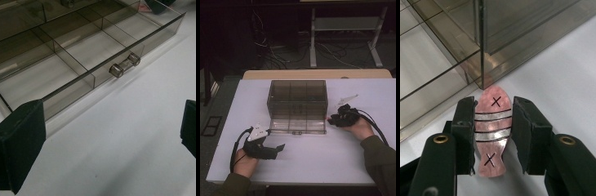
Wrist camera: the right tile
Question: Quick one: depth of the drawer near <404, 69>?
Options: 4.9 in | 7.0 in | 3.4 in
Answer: 4.9 in

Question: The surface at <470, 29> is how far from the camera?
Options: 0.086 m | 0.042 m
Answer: 0.086 m

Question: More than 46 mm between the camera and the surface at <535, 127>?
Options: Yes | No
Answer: Yes

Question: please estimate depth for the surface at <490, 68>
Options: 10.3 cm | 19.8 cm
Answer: 10.3 cm

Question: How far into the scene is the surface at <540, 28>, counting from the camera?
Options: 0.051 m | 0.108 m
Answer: 0.108 m

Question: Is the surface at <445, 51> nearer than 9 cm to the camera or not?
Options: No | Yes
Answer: No

